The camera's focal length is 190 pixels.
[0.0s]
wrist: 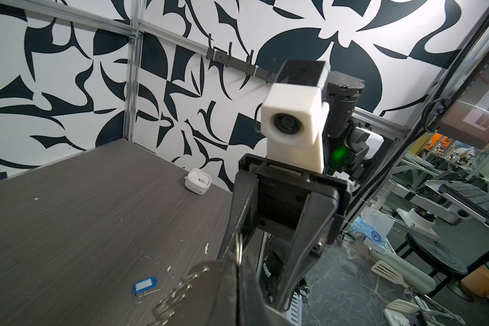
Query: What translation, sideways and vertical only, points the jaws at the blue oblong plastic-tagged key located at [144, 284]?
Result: 19.5 centimeters left; 31.7 centimeters down
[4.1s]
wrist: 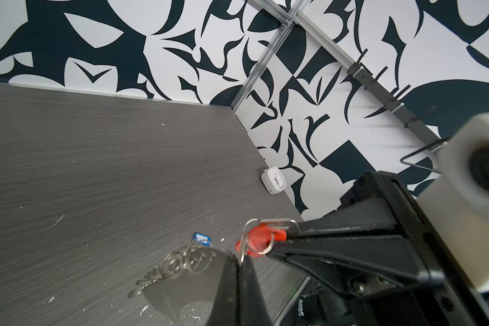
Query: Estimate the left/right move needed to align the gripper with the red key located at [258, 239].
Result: 1.5 centimeters right
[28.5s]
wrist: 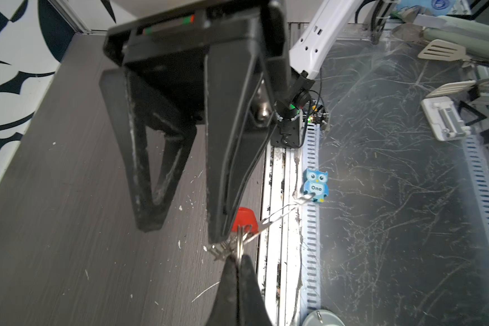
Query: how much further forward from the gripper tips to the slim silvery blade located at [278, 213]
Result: roughly 27.3 centimeters
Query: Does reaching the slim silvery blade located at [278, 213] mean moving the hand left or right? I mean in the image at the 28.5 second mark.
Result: right
